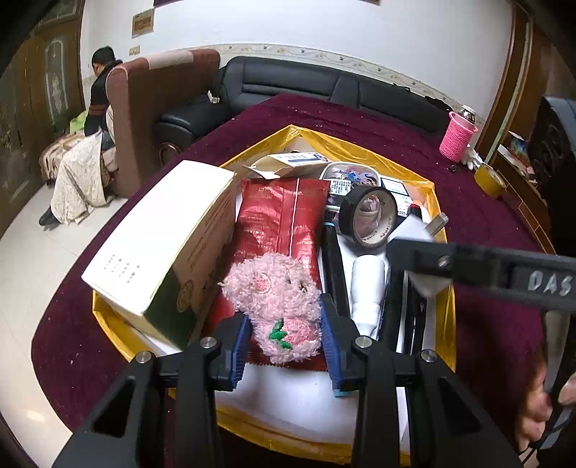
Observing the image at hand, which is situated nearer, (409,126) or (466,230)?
(466,230)

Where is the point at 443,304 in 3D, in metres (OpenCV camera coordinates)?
(0.123, 0.048, 0.138)

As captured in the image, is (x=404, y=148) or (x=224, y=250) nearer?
(x=224, y=250)

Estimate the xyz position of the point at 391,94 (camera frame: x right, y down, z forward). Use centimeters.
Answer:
(71.0, -101.3, 113.8)

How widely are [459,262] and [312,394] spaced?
0.362ft

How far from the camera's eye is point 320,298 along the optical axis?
112mm

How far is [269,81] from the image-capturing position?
3.947 feet

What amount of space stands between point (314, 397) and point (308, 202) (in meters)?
0.141

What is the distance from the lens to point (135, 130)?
0.885 meters

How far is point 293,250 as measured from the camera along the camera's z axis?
14.6cm

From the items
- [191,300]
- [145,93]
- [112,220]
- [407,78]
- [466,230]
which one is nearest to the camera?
[191,300]

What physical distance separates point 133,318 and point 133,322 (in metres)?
0.015

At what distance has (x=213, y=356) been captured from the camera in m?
0.071

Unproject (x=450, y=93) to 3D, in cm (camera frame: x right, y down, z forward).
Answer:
(130.3, -119.5, 109.7)

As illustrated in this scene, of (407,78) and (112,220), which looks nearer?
(112,220)

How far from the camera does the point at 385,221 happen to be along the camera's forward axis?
0.187m

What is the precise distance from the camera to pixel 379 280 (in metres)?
0.140

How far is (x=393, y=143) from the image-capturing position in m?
0.445

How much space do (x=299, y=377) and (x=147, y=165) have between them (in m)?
1.430

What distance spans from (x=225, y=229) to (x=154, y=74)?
4.221 ft

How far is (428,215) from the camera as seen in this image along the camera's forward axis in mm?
217

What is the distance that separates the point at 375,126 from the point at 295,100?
24.7cm

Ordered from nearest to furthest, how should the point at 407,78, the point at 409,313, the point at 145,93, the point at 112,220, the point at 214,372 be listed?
1. the point at 214,372
2. the point at 409,313
3. the point at 112,220
4. the point at 145,93
5. the point at 407,78
